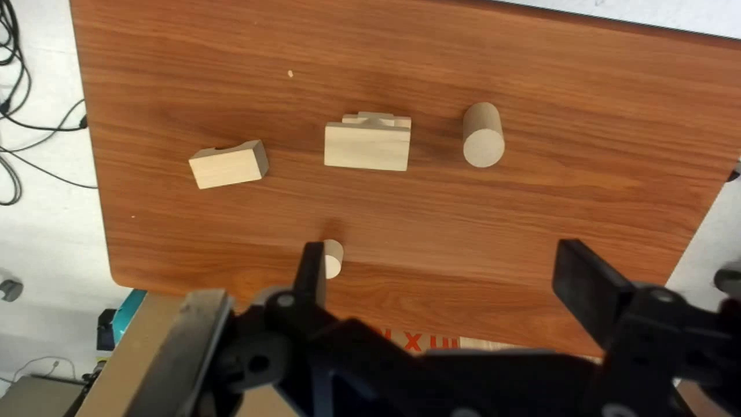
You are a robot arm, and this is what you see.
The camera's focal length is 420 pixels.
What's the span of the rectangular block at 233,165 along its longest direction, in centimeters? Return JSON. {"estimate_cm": 6.7}
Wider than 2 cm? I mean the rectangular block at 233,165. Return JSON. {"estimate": true}
